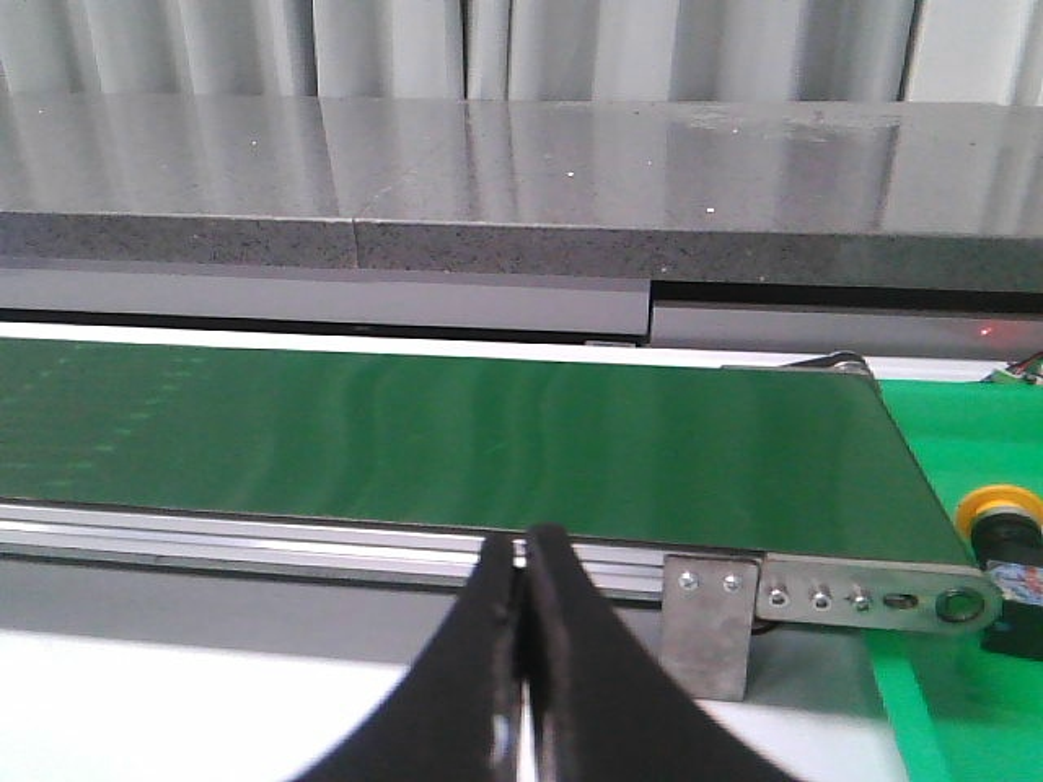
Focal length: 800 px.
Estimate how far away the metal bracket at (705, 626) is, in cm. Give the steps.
Actual size ≈ 3.3 cm
Endpoints: (661, 623), (750, 630)
Size in the image = sqrt((750 - 661)^2 + (630 - 623)^2) = 89 px
Distance from the camera = focal length * actual size / size in the image = 800 * 3.3 / 89 = 29.7 cm
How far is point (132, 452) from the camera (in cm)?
35.7
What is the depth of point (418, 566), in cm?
31.3
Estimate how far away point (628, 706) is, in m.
0.07
